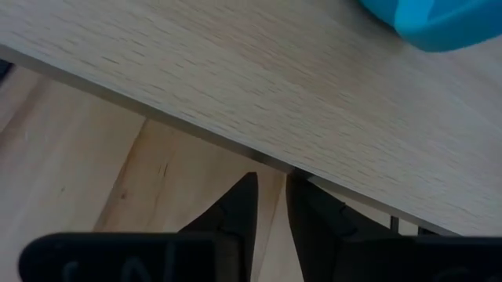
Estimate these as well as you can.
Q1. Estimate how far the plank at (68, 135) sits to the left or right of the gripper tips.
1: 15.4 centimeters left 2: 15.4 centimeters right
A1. 1

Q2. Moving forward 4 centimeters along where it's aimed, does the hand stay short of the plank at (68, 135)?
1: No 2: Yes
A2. 2

